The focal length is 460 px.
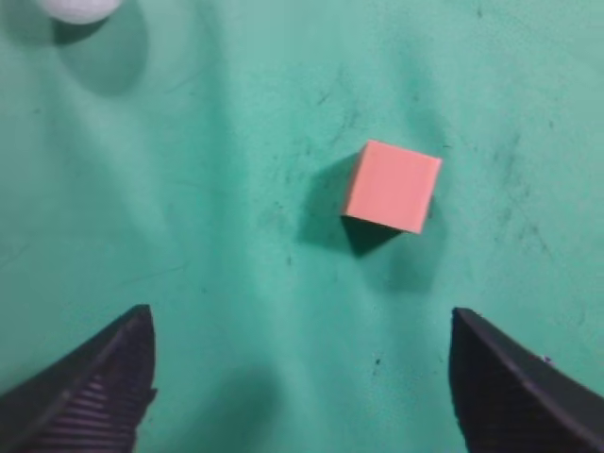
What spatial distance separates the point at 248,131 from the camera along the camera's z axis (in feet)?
0.69

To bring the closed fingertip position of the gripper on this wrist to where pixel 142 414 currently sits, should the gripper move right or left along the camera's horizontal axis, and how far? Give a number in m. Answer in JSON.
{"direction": "left", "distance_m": 0.037}

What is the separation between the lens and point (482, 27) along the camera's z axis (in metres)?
0.21

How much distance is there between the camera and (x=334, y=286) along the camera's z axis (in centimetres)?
20.5

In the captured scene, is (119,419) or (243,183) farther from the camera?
(243,183)

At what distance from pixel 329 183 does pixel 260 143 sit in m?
0.04

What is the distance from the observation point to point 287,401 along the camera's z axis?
0.20 m

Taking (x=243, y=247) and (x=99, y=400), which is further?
(x=243, y=247)

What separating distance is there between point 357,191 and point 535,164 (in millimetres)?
90

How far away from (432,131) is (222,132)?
9.5 cm

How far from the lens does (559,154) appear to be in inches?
8.31

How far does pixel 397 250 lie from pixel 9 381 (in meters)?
0.18

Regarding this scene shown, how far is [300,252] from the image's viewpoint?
0.21 m

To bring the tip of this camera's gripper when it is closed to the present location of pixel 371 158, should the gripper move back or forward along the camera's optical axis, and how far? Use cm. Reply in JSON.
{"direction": "forward", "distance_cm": 5.9}

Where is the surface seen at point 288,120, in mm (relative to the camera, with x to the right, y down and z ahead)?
(-7, -41, 211)

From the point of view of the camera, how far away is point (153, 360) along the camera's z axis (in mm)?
117

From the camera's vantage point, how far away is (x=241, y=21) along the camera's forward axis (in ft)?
0.70

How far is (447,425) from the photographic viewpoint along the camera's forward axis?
20.3 cm

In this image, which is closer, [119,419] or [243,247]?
[119,419]

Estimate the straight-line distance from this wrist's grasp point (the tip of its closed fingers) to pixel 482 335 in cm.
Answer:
4.5

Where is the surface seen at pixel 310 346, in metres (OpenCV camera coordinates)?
(0.003, 0.060, 0.204)

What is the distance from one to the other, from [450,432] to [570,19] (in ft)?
0.64

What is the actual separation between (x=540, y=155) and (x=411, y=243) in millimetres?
71

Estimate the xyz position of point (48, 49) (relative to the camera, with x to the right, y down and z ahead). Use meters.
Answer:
(-0.116, -0.073, 0.212)

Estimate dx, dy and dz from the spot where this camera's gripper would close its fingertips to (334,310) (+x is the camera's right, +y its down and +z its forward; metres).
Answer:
(0.015, 0.019, 0.084)
